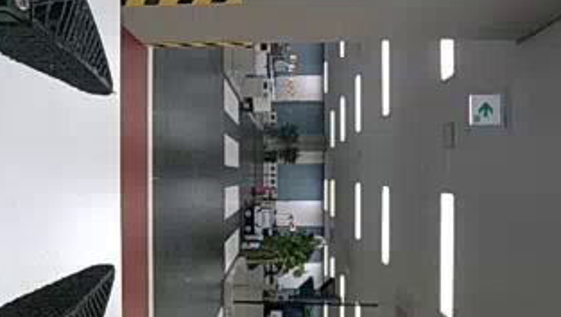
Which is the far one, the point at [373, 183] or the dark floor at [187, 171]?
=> point at [373, 183]
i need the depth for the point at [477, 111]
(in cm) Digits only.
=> 295.6
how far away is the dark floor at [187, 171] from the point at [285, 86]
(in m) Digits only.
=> 6.158
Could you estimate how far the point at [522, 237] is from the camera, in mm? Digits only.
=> 2762
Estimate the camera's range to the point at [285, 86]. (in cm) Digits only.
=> 983.6
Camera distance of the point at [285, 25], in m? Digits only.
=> 2.536
